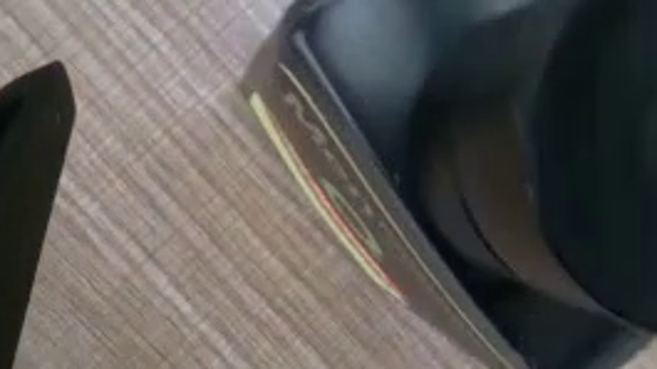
* **the surface at (117,263) distance to camera (inches):** 7.4
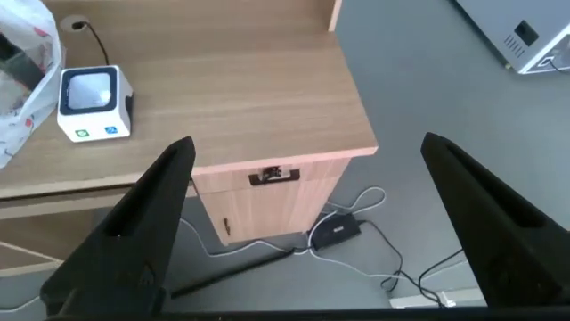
* **the surface at (251,132) distance to camera (inches):** 21.7
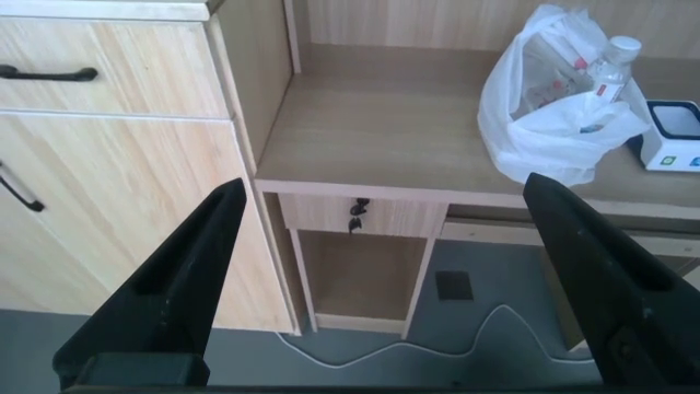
* **the surface at (410,113) distance to camera (inches):** 25.2
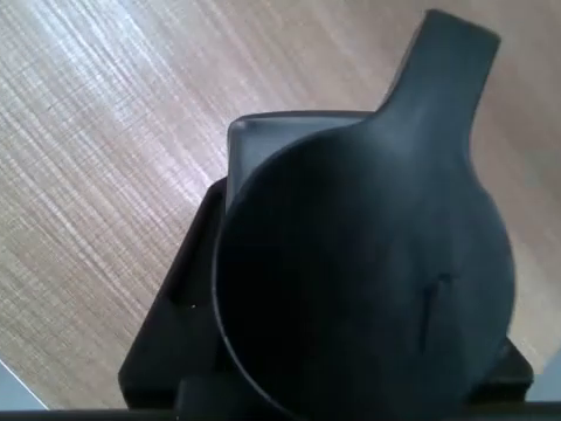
* **the surface at (305,57) distance to camera (inches):** 8.9
